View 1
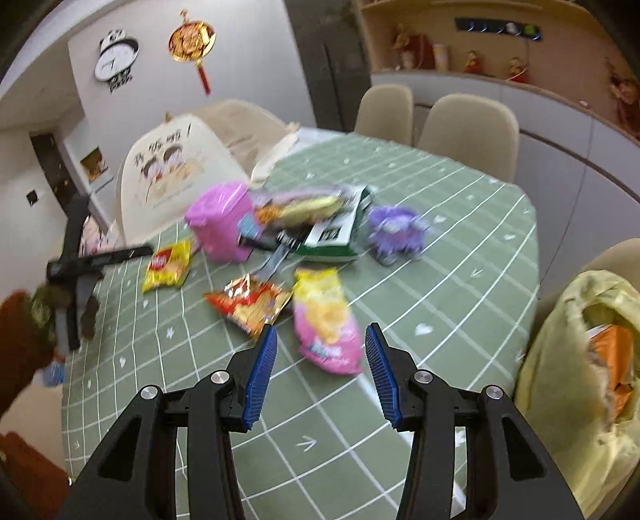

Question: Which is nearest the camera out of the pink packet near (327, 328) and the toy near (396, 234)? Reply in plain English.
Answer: Between the pink packet near (327, 328) and the toy near (396, 234), the lens is nearest to the pink packet.

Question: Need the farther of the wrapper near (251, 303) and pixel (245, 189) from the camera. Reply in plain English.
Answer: Comparing the wrapper near (251, 303) with pixel (245, 189), the object at greater depth is pixel (245, 189).

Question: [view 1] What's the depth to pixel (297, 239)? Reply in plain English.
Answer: The distance from the camera to pixel (297, 239) is 326 mm.

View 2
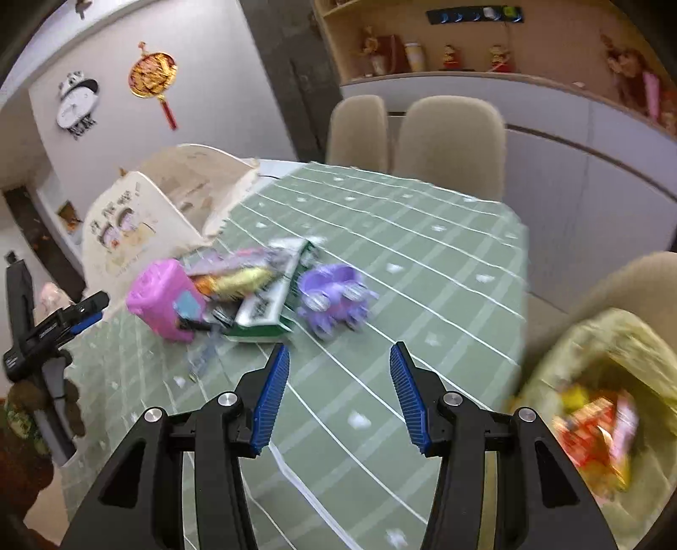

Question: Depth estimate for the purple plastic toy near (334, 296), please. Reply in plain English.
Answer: Seen from the camera, the purple plastic toy near (334, 296) lies at a depth of 239 mm.

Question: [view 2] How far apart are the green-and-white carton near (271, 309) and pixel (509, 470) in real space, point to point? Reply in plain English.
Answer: A string stretched from the green-and-white carton near (271, 309) to pixel (509, 470) would measure 253 mm.

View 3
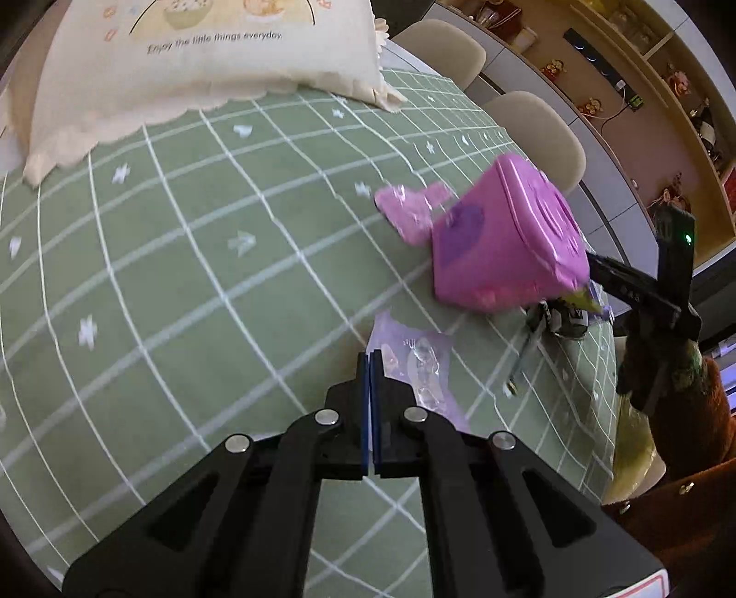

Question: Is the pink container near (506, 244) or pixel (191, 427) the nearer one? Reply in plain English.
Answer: Out of the pink container near (506, 244) and pixel (191, 427), closest to the camera is pixel (191, 427).

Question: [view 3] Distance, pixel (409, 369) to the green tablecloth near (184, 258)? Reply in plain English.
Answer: Pixel (409, 369) and the green tablecloth near (184, 258) are 142 mm apart.

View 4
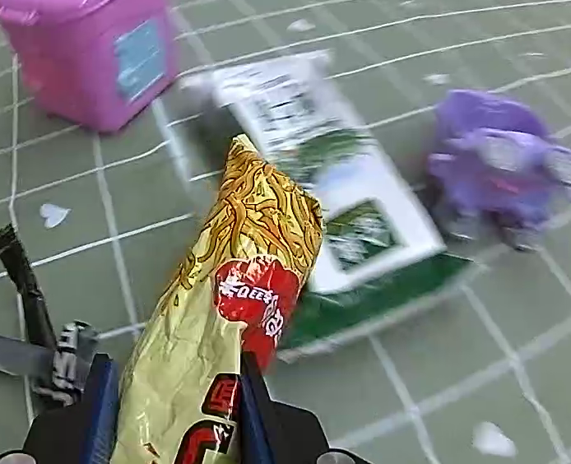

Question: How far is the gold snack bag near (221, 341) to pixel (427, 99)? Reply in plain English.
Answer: The distance of the gold snack bag near (221, 341) from pixel (427, 99) is about 230 mm.

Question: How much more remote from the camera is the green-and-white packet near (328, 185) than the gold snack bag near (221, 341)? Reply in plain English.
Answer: The green-and-white packet near (328, 185) is farther from the camera than the gold snack bag near (221, 341) by 98 mm.

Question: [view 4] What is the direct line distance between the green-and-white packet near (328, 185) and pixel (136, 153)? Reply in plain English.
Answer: The vector from the green-and-white packet near (328, 185) to pixel (136, 153) has a length of 113 mm.

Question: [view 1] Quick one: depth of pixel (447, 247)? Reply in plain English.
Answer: The depth at pixel (447, 247) is 281 mm.

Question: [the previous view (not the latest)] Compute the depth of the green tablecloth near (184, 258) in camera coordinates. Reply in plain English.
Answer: The picture puts the green tablecloth near (184, 258) at a depth of 128 mm.

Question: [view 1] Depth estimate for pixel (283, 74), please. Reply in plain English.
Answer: The distance from the camera to pixel (283, 74) is 1619 mm.

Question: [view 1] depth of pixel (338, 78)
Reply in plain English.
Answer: The distance from the camera to pixel (338, 78) is 1407 mm.

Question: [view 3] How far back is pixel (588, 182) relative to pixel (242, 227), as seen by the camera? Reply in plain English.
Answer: Pixel (588, 182) sits deeper in the scene than pixel (242, 227), by 677 mm.

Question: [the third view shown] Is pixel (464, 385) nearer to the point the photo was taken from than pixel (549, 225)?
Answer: no

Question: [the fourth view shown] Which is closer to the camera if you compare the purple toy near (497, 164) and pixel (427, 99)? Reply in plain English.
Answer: Of pixel (427, 99) and the purple toy near (497, 164), the one nearer the lens is the purple toy near (497, 164).

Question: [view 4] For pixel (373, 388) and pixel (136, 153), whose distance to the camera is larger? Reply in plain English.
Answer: For pixel (373, 388) versus pixel (136, 153), the deeper object is pixel (136, 153).

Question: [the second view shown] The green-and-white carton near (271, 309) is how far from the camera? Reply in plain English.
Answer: The range from the camera to the green-and-white carton near (271, 309) is 269 mm.

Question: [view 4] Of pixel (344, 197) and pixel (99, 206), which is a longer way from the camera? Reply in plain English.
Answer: Given pixel (344, 197) and pixel (99, 206), the farther one from the lens is pixel (99, 206).

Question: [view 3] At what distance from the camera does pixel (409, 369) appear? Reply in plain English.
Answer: The depth of pixel (409, 369) is 161 mm.

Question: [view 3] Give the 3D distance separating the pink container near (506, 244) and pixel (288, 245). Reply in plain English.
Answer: A straight line from the pink container near (506, 244) to pixel (288, 245) would be 122 mm long.

